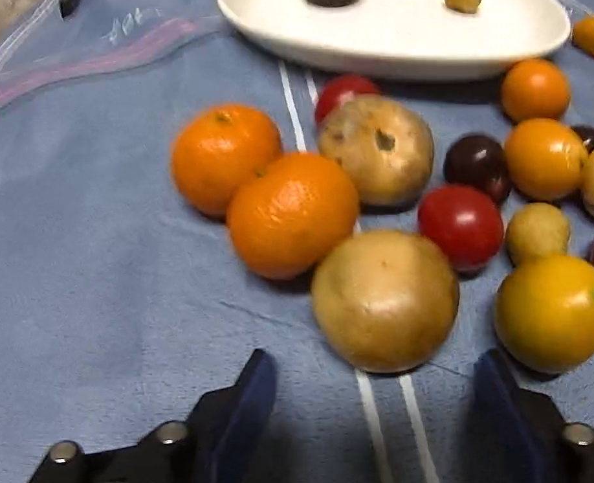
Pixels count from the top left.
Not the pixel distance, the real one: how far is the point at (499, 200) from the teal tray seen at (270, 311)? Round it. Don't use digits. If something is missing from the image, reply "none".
none

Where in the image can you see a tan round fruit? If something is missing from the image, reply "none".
(385, 300)

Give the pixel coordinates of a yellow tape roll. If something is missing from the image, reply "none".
none

